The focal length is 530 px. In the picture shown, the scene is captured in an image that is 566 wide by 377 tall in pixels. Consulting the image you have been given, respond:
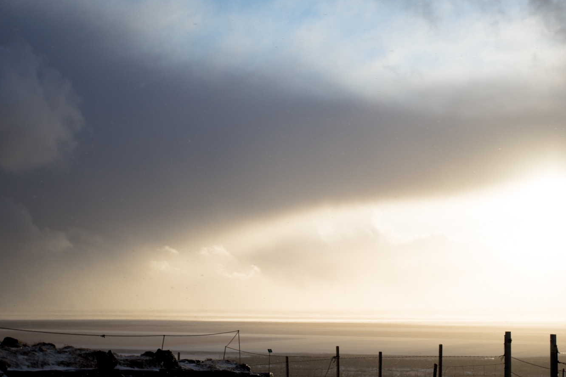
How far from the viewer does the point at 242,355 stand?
65.3 metres

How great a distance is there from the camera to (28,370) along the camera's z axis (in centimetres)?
1491

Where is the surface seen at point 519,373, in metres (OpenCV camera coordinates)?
(24.33, 19.20, 51.12)

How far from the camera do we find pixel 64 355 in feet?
54.4

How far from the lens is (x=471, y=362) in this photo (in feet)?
192

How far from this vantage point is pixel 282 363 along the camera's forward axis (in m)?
53.6

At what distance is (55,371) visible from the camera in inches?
604

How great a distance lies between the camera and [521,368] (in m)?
53.9

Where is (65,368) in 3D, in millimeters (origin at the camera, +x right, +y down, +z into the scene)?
(-6383, 5373, 15857)

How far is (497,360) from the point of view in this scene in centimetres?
5707

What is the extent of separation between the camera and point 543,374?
165 ft

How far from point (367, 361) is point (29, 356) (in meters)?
45.5

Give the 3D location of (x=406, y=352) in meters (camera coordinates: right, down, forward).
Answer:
(18.17, 24.33, 74.65)
